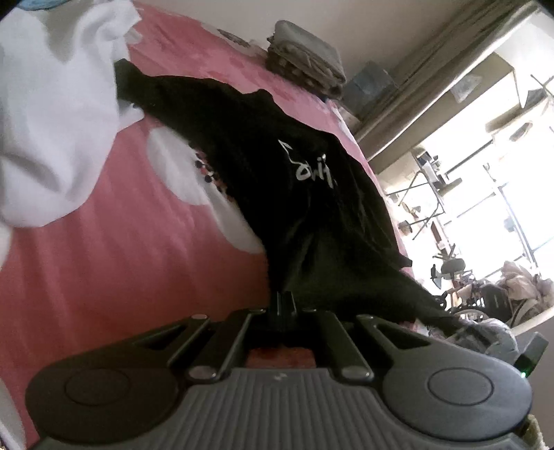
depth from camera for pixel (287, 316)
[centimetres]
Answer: 10.2 centimetres
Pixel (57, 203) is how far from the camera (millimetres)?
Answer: 152 millimetres
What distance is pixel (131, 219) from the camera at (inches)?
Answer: 8.1 inches
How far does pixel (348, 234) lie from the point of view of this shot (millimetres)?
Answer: 387 millimetres
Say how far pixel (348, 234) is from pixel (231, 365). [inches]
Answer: 13.7 inches
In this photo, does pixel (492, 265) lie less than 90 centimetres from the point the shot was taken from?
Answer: nope
